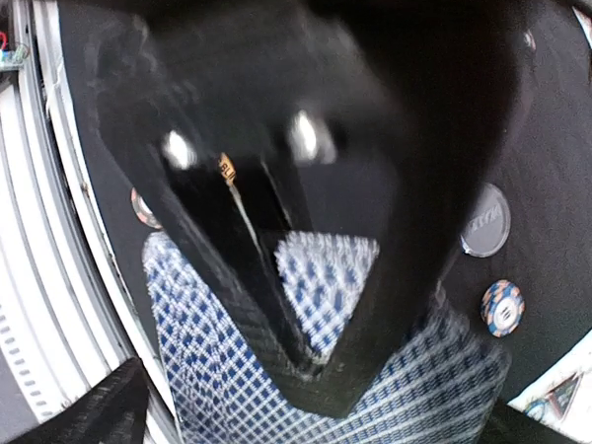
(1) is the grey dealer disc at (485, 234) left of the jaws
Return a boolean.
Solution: False
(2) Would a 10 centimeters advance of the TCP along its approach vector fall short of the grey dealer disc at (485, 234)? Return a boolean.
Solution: True
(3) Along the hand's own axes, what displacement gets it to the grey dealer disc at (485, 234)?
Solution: Right by 17.3 centimeters / down by 3.9 centimeters / forward by 14.7 centimeters
